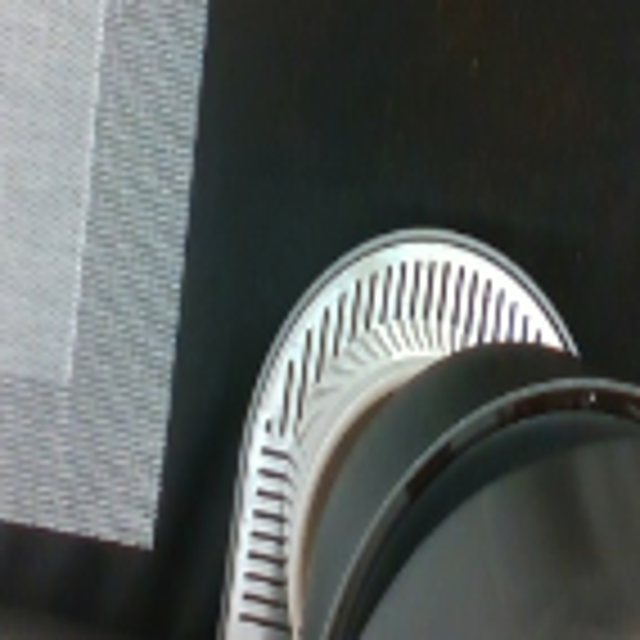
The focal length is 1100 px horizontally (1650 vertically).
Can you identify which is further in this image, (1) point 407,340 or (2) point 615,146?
(2) point 615,146

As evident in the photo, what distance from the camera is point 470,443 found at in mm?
200

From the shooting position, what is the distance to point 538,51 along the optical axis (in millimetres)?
463

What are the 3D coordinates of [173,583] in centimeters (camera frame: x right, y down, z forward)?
(-6.1, 7.3, 46.4)

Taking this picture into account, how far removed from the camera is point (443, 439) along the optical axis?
20.5cm

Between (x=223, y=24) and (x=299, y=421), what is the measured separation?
11.6 centimetres

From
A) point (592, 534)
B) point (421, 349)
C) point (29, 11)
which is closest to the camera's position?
point (592, 534)

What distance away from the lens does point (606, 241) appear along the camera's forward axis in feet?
1.53

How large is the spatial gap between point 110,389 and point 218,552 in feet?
0.21

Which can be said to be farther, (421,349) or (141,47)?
(141,47)

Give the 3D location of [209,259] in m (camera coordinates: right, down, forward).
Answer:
(-0.046, -0.017, 0.465)

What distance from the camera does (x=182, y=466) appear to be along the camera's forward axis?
18.35 inches

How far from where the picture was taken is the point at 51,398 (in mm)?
466

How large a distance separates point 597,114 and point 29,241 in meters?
0.24

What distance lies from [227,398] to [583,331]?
152mm

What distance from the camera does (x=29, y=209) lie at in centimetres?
46.4

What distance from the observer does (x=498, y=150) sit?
465 mm

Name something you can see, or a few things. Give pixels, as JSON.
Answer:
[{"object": "slotted drip tray", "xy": [394, 358]}]
